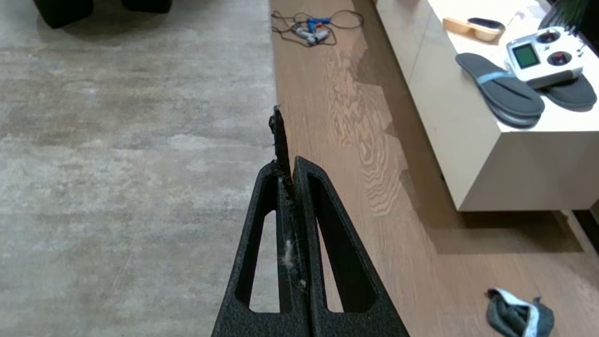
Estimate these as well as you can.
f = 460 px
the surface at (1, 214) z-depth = 1.256 meters
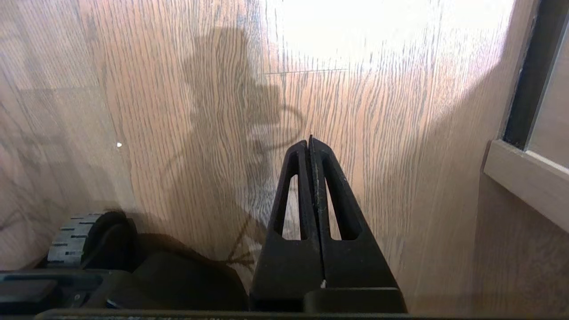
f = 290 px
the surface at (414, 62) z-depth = 0.419 meters
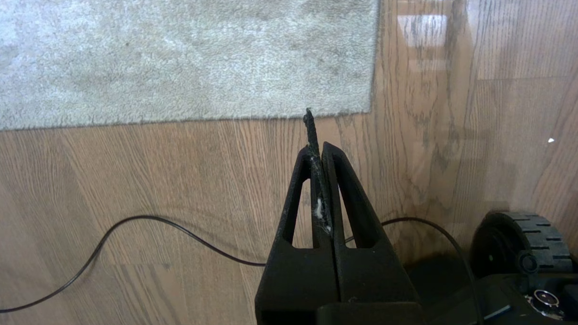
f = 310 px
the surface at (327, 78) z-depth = 0.424 meters
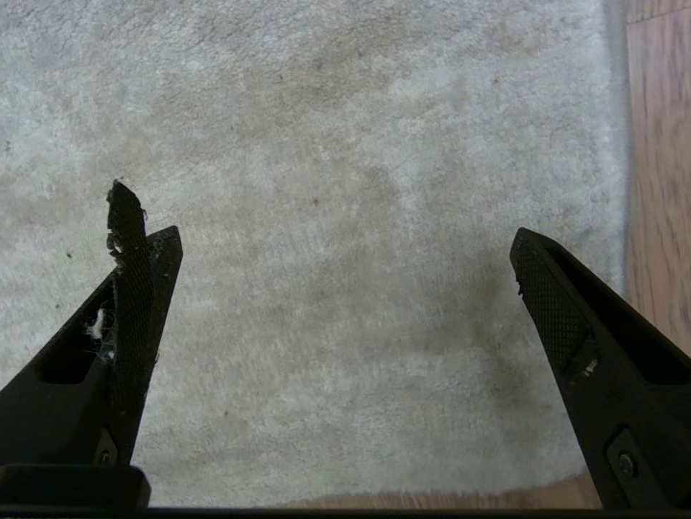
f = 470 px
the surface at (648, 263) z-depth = 0.389 meters
